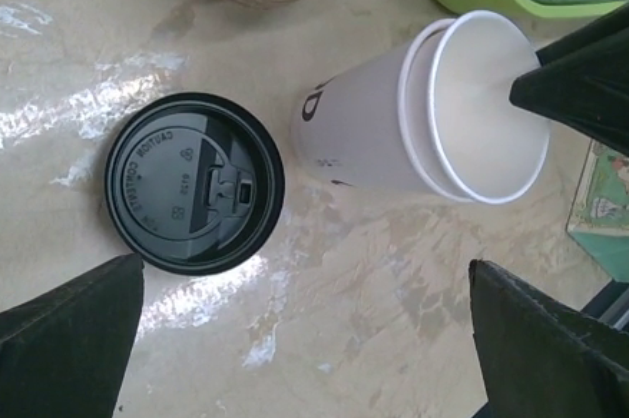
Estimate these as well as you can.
[INFO] lens-to-white paper cup near x=421, y=119 distance: 9.2 inches
[INFO] sideways offset of the lid from fingertips: left: 2.6 inches
[INFO] the lid distance along gripper axis: 4.7 inches
[INFO] fingertip-to-white paper cup near x=421, y=119 lateral offset: right: 1.8 inches
